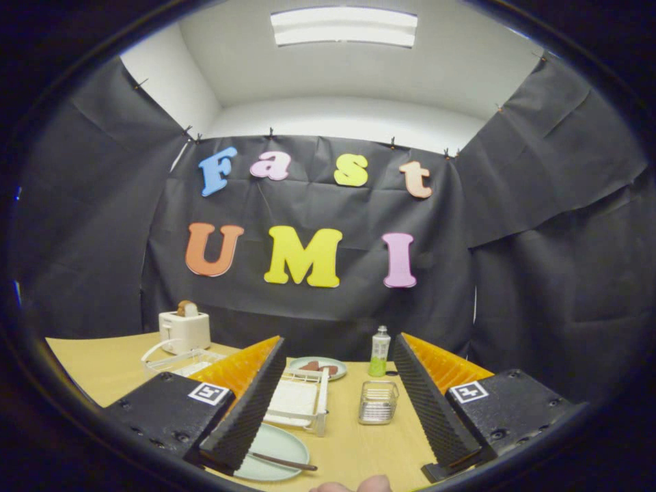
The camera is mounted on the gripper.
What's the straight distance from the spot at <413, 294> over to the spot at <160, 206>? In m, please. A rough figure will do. 1.54 meters
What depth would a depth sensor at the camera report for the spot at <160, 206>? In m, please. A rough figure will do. 1.03 meters
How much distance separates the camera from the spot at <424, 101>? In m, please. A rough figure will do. 1.60 meters
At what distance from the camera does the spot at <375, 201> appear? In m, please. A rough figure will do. 1.13 meters
